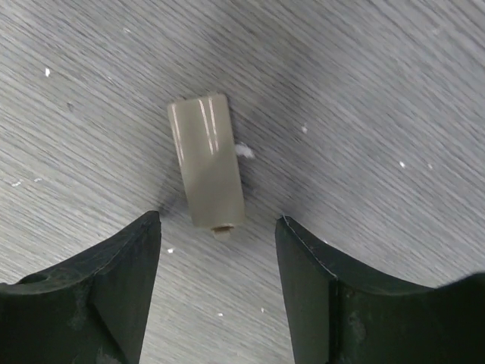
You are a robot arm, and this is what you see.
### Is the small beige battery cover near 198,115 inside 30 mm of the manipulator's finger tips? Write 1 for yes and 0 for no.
0

